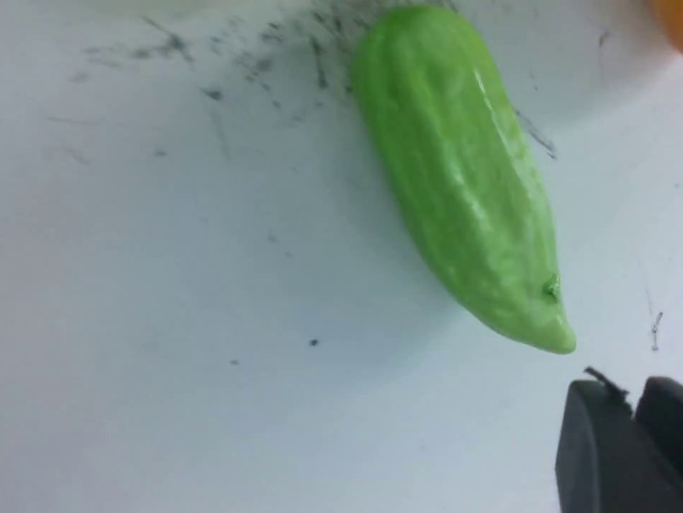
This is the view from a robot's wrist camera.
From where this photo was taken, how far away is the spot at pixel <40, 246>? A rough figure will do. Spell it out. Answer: Twenty-three centimetres.
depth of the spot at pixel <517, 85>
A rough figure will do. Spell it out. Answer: Twenty-five centimetres.
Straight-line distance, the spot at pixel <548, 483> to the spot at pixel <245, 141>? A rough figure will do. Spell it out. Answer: Eighteen centimetres.
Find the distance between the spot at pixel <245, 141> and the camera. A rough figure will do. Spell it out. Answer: Twenty-four centimetres.
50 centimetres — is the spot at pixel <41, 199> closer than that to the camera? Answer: Yes.
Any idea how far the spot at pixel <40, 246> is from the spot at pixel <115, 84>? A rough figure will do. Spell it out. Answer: Six centimetres.
